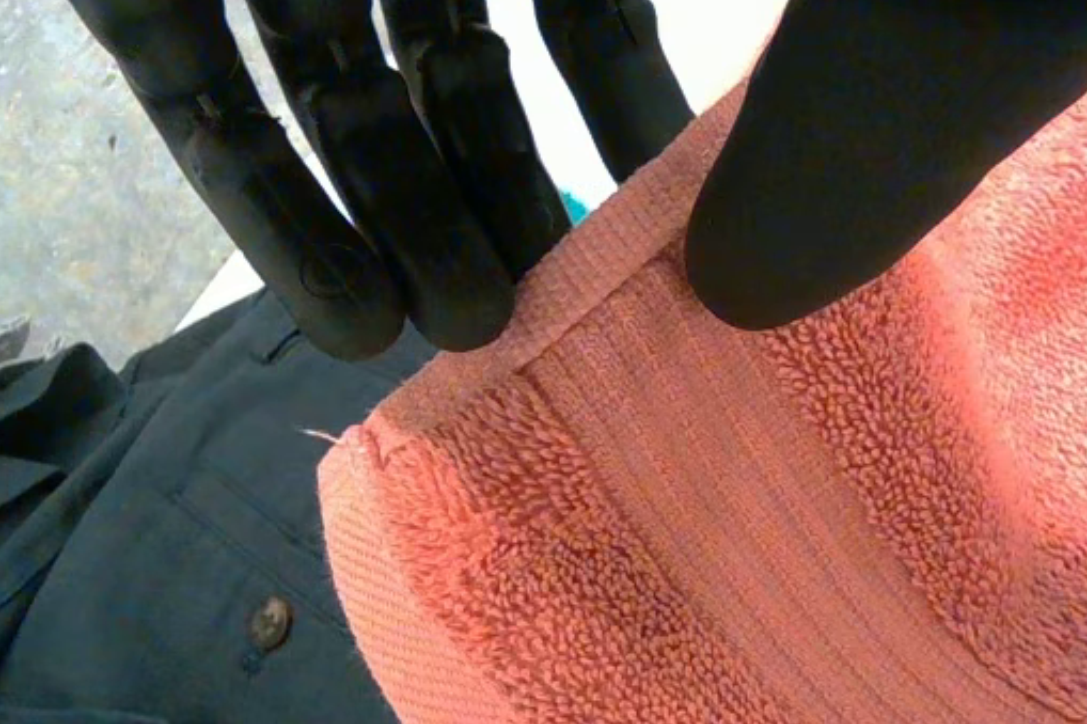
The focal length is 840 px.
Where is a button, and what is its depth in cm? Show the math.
Pixel: (268, 628)
Edges: (253, 643), (289, 607)
Apparent span = √((289 − 253)² + (643 − 607)²) = 51 px
Actual span ≈ 1.4 cm
Depth = focal length × actual span / apparent span = 840 × 1.4 / 51 = 23.1 cm
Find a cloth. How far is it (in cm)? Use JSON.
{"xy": [116, 673], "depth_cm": 23.9}
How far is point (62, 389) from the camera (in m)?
0.344
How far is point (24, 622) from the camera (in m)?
0.252
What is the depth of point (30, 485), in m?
0.297
